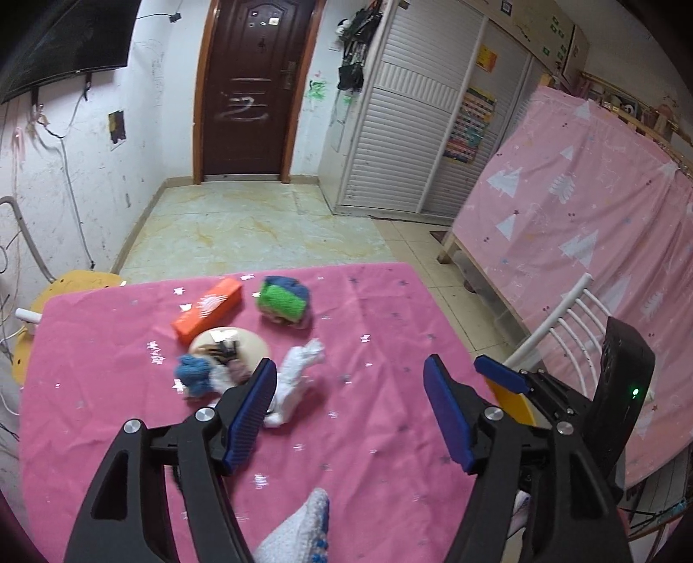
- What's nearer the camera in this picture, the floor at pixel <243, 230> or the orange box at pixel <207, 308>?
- the orange box
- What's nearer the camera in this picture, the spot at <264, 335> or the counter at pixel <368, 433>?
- the counter at pixel <368, 433>
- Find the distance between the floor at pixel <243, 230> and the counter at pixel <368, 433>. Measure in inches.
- 65.4 inches
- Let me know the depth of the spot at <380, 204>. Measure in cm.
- 202.5 centimeters
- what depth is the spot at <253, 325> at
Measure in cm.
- 27.4 centimeters
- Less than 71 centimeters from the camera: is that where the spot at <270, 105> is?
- no
